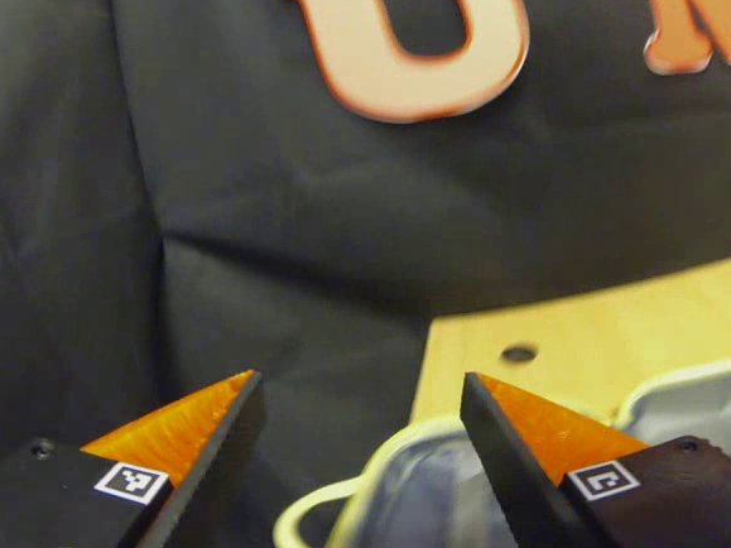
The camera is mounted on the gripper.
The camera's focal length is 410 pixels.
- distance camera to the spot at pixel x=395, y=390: 28.0 in
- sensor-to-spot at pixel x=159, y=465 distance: 3.3 in
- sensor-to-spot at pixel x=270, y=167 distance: 23.1 in
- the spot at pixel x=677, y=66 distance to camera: 14.7 in
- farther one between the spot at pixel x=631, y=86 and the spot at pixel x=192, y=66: the spot at pixel x=192, y=66
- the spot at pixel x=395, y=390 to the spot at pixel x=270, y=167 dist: 19.2 in
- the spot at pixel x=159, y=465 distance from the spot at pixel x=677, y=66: 27.3 in
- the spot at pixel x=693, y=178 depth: 18.3 in
